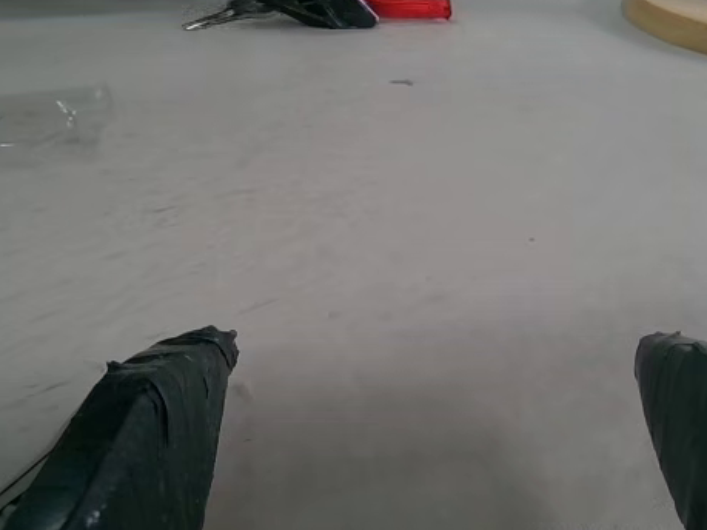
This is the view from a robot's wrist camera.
1. Distance of the keychain at pixel (402, 2) from the lens? Report lengths in mm.
294mm
2. camera to the spot at pixel (248, 193) distance pls
Report lengths in mm.
184mm
3. is the spot at pixel (576, 50) further away than 200mm from cam
Return a boolean.
true
4. Which would the camera see as farther away: the spot at pixel (247, 20) or the spot at pixel (276, 238)?
the spot at pixel (247, 20)
5. Please identify which of the spot at pixel (472, 204) and the spot at pixel (510, 37) is nearest the camera.
the spot at pixel (472, 204)
6. The spot at pixel (576, 50) to the spot at pixel (472, 204), how far? Report lengths in mm.
140mm
7. Taking depth into account, what's the distance between the spot at pixel (248, 193) and the spot at pixel (276, 238)? Report lengths in mm.
23mm
8. dist the spot at pixel (510, 37) to the keychain at pixel (402, 2)? Report lengths in mm.
54mm
